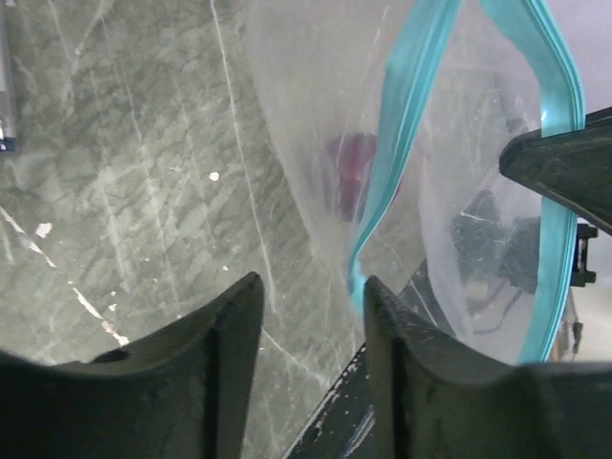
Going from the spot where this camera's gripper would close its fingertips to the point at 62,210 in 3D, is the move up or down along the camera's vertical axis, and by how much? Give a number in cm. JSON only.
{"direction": "up", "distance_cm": 2.9}

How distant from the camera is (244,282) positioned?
0.430 ft

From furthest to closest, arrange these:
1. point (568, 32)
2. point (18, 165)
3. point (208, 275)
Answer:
point (568, 32) → point (208, 275) → point (18, 165)

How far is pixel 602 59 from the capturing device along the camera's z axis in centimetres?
54.6

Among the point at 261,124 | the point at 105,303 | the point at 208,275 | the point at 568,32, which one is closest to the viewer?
the point at 105,303

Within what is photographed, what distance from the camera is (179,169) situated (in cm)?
28.8

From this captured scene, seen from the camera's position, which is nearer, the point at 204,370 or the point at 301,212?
the point at 204,370

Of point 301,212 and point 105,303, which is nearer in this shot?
point 105,303

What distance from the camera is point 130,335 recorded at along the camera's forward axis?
0.268 meters

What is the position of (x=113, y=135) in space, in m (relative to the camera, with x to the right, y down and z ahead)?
(-0.119, -0.058, 0.261)

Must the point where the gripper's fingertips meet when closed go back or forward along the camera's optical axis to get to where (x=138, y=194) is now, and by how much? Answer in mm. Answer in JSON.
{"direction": "forward", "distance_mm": 121}

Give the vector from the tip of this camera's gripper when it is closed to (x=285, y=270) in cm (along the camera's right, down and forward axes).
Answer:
(-1.9, 1.6, 20.0)

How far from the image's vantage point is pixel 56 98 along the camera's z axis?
0.790 ft

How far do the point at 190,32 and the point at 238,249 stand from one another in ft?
0.519

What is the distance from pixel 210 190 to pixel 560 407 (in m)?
0.290

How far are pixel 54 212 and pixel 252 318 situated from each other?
176mm

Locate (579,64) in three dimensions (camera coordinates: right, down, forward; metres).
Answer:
(0.392, -0.237, 0.567)

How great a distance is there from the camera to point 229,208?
31.3 centimetres

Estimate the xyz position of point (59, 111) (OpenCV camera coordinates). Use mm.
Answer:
(-140, -67, 242)

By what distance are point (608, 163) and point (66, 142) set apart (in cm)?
26.6

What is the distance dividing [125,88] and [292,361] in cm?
24.4

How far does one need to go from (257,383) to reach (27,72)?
25.9 centimetres

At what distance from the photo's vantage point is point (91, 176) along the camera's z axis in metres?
0.253

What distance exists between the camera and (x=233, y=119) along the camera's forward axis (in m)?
0.316

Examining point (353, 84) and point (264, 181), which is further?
point (353, 84)

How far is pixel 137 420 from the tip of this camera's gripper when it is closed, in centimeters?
9.7

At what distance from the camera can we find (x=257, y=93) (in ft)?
1.081
